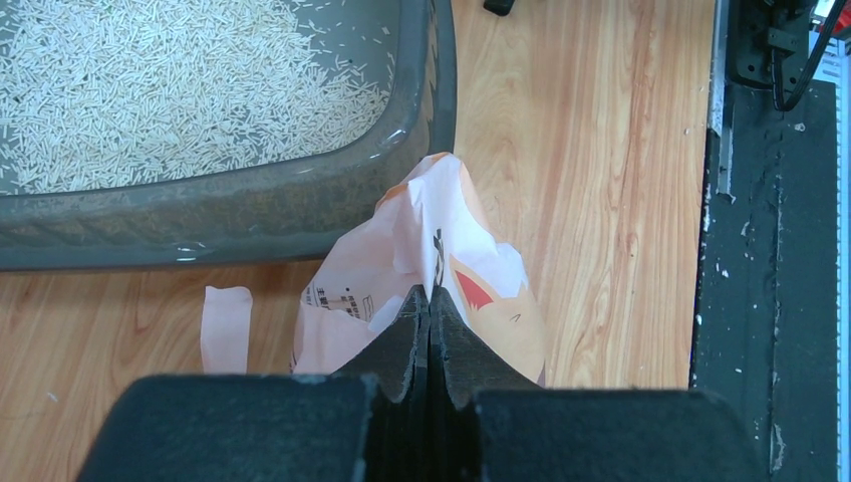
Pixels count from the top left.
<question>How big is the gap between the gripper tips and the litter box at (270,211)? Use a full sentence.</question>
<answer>From the fingertips, the distance to the litter box at (270,211) comes to 10 centimeters.</answer>
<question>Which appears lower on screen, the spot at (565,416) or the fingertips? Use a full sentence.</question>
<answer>The spot at (565,416) is lower in the picture.</answer>
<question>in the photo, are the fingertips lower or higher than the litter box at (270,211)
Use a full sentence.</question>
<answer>In the photo, the fingertips appear lower than the litter box at (270,211).</answer>
